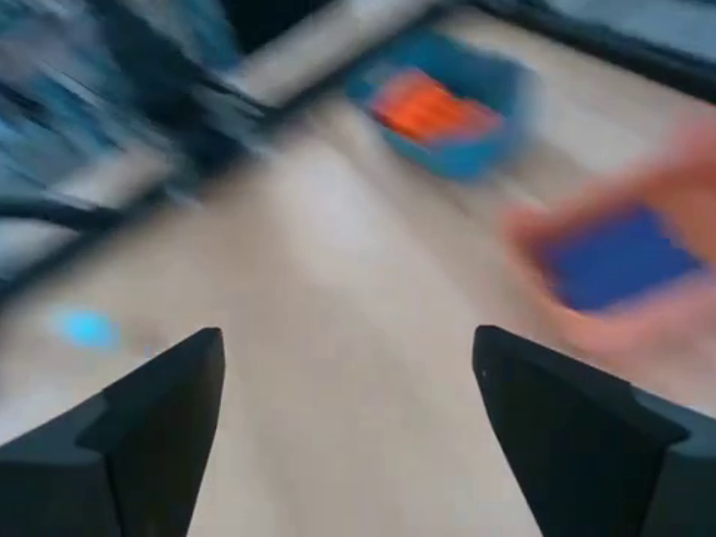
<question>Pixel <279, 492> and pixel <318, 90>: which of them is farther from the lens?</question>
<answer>pixel <318, 90></answer>
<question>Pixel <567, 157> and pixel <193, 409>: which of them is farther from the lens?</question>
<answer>pixel <567, 157></answer>
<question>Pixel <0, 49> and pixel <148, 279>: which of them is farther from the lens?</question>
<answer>pixel <0, 49></answer>
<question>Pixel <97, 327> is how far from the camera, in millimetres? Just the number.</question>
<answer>456</answer>
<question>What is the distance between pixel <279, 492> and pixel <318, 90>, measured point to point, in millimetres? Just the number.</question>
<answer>469</answer>
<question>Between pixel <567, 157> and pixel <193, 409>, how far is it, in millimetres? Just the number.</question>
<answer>410</answer>
